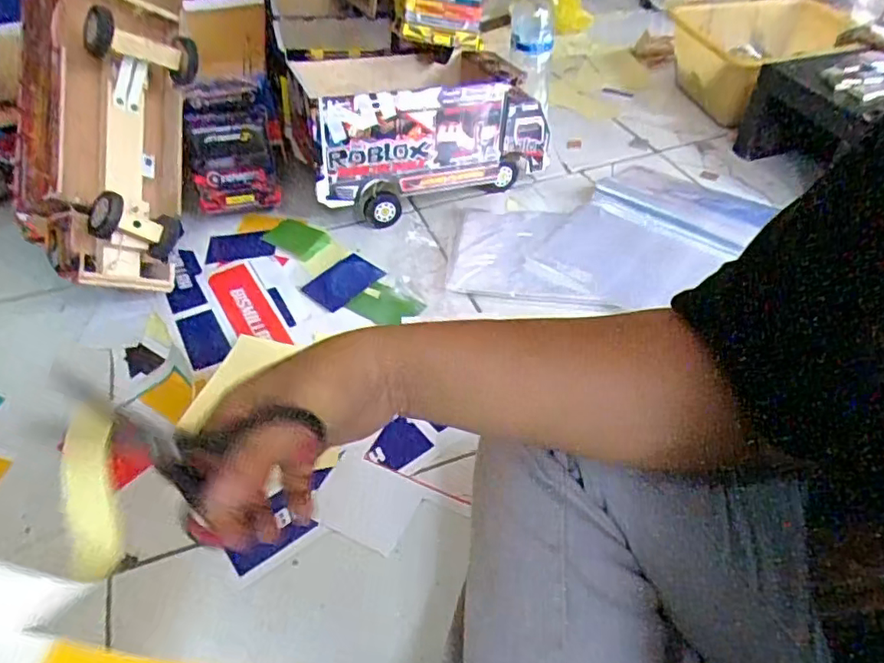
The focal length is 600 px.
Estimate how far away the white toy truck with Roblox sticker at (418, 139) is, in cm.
79.7
